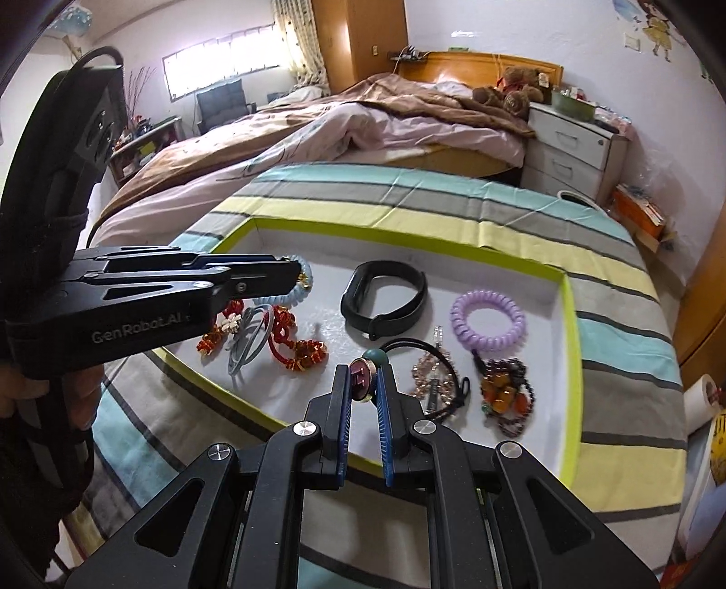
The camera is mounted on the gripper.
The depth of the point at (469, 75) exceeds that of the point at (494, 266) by 1099 millimeters.
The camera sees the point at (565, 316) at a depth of 146 millimeters.
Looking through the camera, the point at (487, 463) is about 64 millimeters away.
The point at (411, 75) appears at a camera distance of 1671 millimeters.
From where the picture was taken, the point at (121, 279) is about 76 millimeters away.
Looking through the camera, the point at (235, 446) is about 139 millimeters away.
